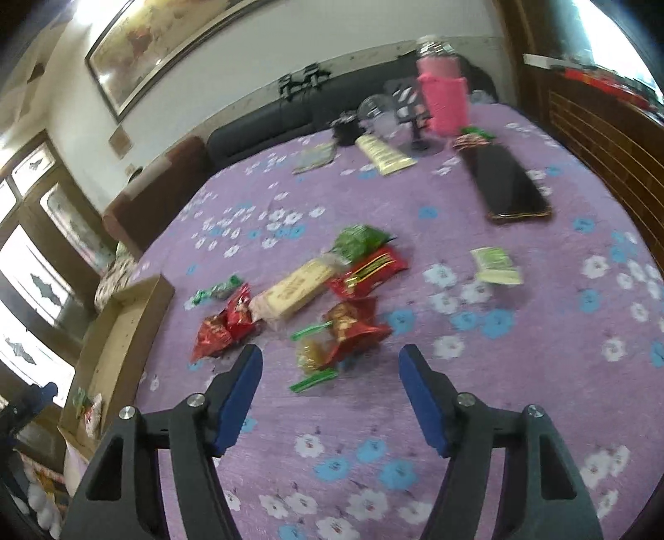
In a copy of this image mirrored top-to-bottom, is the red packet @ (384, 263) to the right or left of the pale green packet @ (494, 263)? left
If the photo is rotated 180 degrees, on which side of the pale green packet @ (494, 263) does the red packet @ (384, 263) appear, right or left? right
